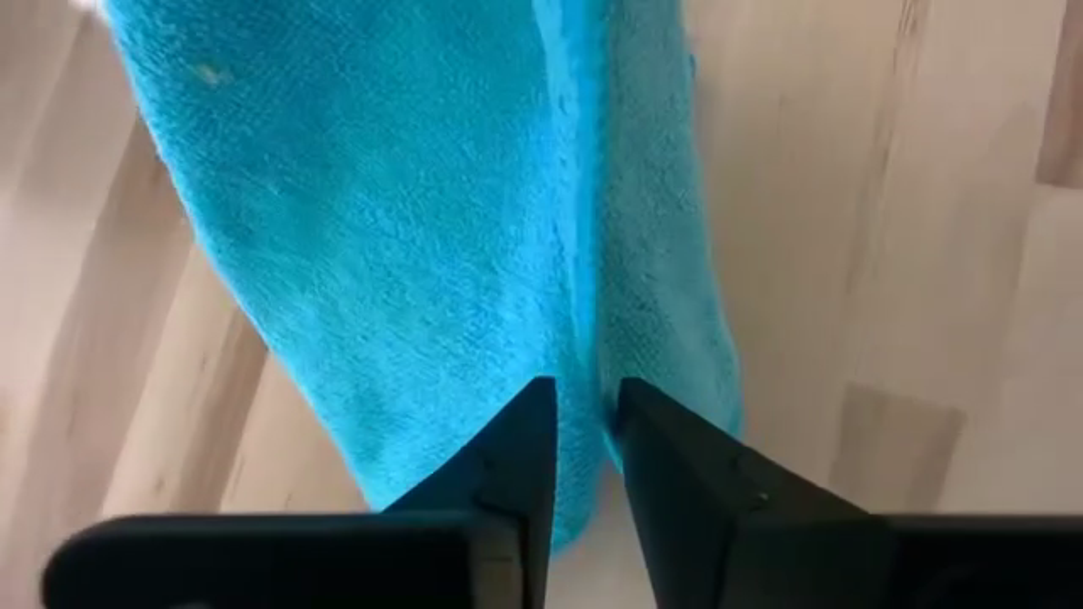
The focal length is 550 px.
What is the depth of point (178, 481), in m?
0.185
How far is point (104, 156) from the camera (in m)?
0.212
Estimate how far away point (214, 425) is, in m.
0.187
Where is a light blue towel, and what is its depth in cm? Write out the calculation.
Pixel: (427, 149)
Edge pixels: (232, 289), (702, 216)
Size in the image = sqrt((702 - 232)^2 + (289 - 216)^2) = 476 px
True size: about 13.0 cm
Depth = focal length * true size / size in the image = 550 * 13.0 / 476 = 15.0 cm
